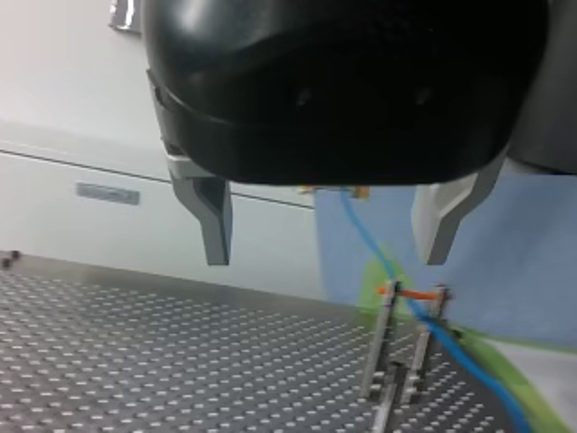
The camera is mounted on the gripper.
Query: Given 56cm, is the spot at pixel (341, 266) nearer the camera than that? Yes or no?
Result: no
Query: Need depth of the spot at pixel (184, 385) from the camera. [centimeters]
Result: Close to 44.4cm.
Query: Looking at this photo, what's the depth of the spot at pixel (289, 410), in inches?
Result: About 17.4in.
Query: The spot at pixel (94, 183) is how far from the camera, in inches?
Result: I'd estimate 41.8in.
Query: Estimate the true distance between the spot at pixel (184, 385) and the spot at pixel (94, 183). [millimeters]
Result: It comes to 713mm.
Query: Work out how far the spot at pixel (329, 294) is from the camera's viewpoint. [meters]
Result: About 0.880m from the camera.
